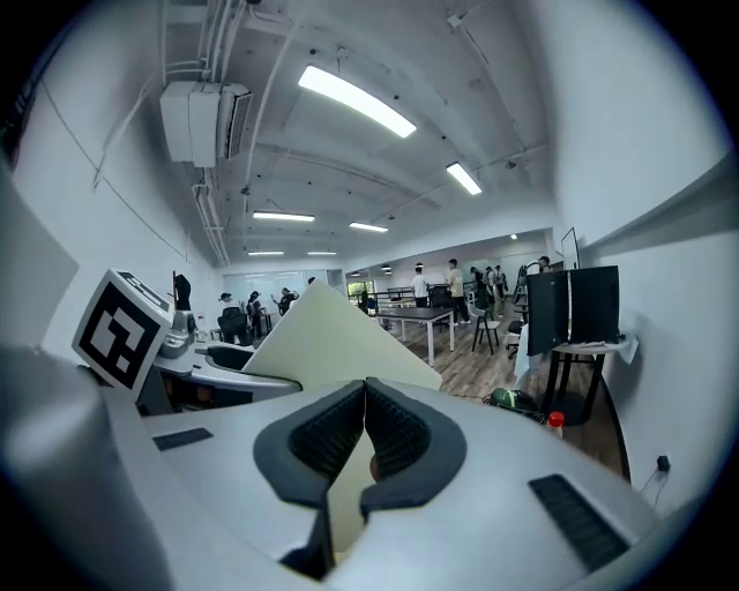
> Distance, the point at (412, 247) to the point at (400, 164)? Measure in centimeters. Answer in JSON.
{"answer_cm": 284}
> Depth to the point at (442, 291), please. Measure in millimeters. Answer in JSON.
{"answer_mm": 3869}
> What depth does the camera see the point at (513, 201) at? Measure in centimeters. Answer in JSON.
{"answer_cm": 304}
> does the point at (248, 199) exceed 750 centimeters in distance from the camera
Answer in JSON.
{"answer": false}
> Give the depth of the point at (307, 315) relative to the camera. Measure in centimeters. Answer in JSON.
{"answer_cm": 18}
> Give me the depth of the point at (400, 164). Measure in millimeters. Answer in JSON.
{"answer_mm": 2808}
